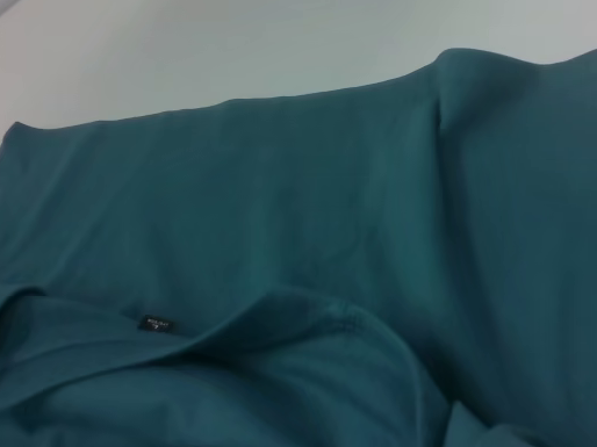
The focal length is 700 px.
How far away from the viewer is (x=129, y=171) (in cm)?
51.5

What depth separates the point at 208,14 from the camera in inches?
27.80

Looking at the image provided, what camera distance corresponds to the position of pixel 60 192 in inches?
20.81

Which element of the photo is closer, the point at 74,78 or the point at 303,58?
the point at 303,58

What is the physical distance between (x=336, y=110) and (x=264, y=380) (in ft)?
0.718

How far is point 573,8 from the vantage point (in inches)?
18.69

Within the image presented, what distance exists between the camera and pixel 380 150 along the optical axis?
428 millimetres

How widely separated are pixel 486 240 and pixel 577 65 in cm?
15.0

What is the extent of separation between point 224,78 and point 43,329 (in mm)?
267

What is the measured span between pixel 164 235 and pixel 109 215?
5.9 centimetres

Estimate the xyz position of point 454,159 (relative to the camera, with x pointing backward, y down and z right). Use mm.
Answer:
(-396, -36, 88)

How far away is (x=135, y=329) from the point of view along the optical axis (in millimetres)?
383

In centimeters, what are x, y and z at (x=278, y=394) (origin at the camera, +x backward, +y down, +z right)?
(-31.8, 7.6, -0.9)

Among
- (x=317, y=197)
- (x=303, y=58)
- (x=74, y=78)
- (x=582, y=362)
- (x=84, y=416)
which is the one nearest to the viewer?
(x=582, y=362)

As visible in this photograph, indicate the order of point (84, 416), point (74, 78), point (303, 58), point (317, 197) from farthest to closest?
point (74, 78) → point (303, 58) → point (317, 197) → point (84, 416)

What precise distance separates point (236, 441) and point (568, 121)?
24.4 cm

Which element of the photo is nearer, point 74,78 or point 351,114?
point 351,114

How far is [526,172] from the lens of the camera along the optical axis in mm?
368

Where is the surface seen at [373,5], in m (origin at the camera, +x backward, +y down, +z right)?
(-0.590, -0.184, 0.063)

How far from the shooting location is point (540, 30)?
0.468m

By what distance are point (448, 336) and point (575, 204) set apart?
0.096 metres

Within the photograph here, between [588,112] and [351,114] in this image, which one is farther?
[351,114]

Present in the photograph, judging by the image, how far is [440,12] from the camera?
1.761 ft
